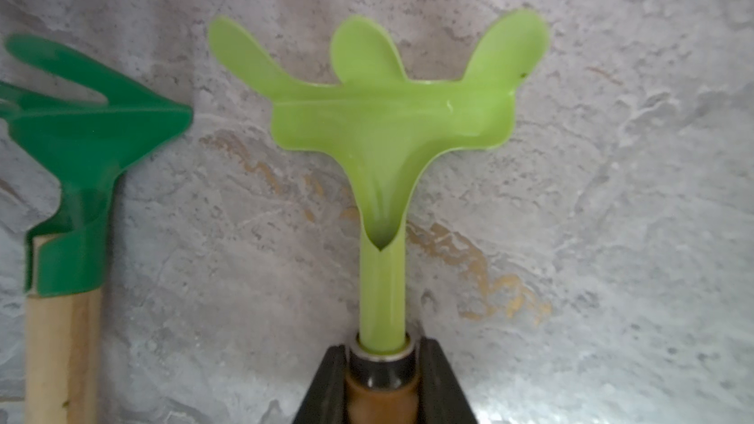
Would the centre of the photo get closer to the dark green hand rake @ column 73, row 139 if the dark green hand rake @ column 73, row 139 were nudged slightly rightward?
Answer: Yes
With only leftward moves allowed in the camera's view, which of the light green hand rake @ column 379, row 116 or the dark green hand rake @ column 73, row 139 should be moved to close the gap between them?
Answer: The light green hand rake
